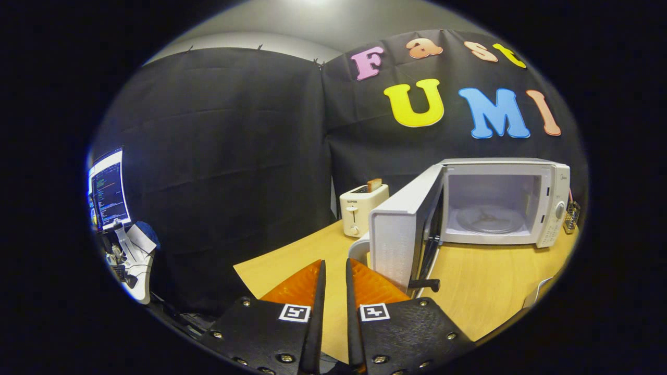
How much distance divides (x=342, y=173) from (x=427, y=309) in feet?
3.428

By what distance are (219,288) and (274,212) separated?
625 mm

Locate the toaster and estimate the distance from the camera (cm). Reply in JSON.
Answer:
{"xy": [359, 209], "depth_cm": 52.8}

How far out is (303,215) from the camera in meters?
0.980

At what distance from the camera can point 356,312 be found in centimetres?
7.0

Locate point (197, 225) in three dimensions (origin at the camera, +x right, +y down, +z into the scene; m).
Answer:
(-0.652, 0.168, 0.579)

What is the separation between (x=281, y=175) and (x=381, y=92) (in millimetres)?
773

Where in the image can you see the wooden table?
(484, 291)

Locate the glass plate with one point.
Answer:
(490,219)

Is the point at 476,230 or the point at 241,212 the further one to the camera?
the point at 241,212

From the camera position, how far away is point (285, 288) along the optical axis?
9.1 centimetres

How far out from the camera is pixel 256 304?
64 millimetres

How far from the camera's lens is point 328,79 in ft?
3.181

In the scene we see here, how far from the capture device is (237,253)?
2.338 feet

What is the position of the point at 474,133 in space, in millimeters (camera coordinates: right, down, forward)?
(603, -310, 521)

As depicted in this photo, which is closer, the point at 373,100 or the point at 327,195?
the point at 373,100

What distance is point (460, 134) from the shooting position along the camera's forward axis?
573 millimetres

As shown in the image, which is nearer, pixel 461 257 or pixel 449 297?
pixel 449 297

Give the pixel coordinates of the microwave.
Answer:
(501, 200)

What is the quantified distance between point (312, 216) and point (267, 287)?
28.48 inches

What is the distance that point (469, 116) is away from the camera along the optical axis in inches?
20.05
